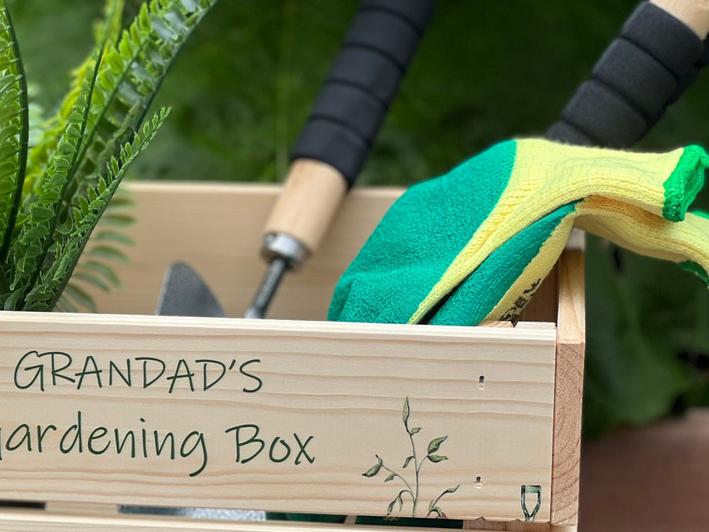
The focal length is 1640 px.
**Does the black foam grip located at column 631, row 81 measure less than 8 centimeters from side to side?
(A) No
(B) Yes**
(B)

